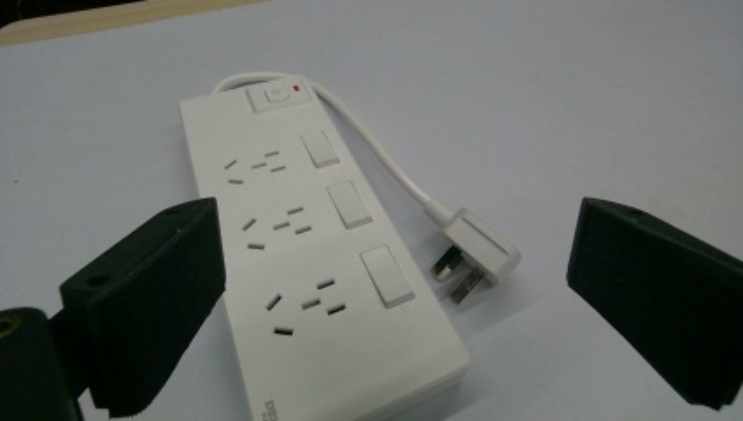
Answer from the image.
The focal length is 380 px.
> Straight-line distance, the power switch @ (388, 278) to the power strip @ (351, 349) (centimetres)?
3.4 centimetres
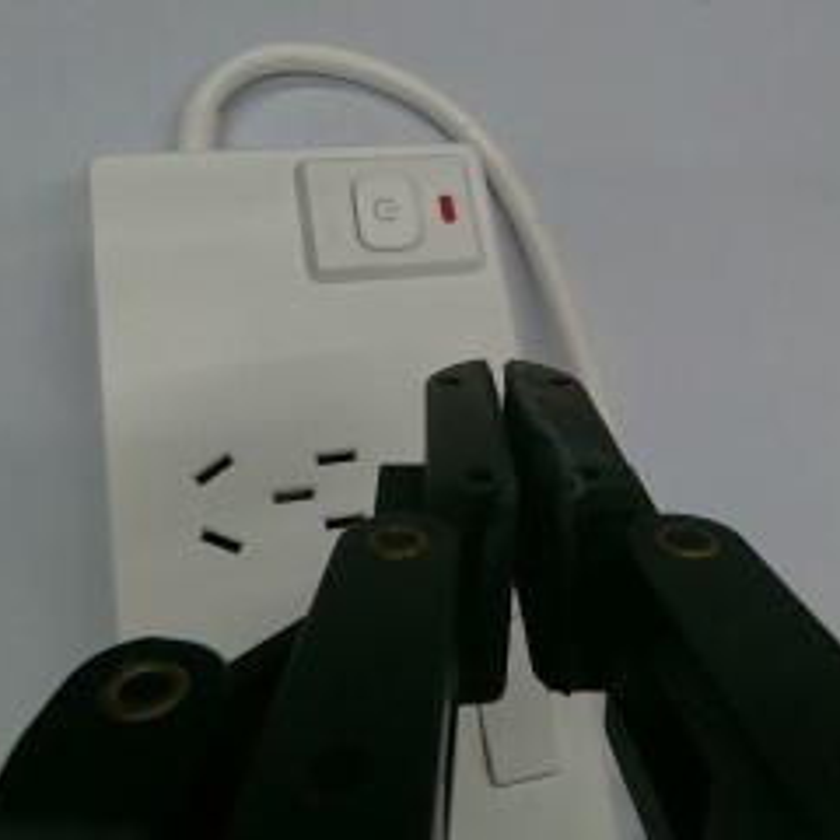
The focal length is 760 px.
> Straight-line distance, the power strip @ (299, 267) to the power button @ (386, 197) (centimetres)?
2.5 centimetres
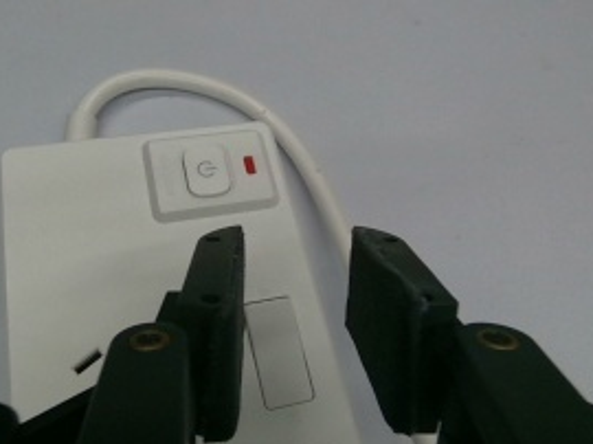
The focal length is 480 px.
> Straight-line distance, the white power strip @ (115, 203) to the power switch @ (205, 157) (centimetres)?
3.1 centimetres
